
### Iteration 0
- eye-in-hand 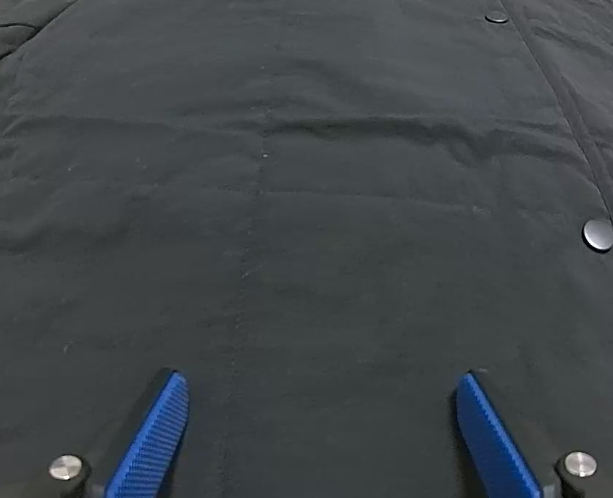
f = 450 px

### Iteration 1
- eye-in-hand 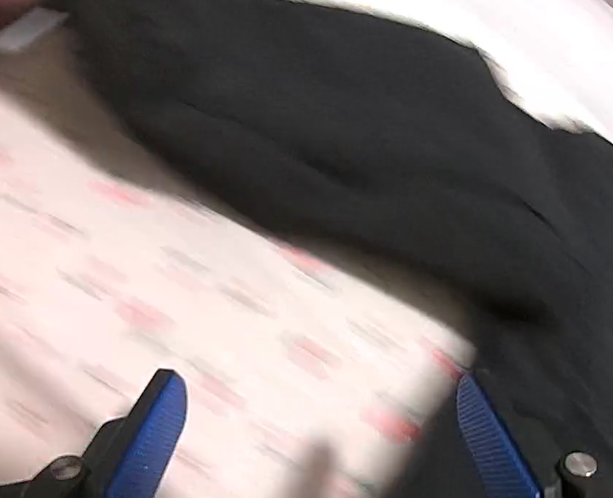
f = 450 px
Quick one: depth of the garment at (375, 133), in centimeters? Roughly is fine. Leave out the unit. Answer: 22
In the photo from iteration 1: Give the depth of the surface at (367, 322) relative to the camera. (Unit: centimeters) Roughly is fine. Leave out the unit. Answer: 18
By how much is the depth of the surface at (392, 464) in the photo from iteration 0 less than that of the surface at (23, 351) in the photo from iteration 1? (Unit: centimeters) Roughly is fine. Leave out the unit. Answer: 3
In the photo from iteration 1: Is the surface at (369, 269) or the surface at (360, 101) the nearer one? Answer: surface at (369, 269)
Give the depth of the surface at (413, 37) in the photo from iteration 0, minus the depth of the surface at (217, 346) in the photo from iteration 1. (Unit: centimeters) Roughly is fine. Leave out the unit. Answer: 5
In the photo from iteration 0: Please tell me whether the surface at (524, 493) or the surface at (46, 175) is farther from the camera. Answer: surface at (46, 175)
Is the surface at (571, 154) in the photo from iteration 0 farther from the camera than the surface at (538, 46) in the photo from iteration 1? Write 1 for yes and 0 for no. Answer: 0
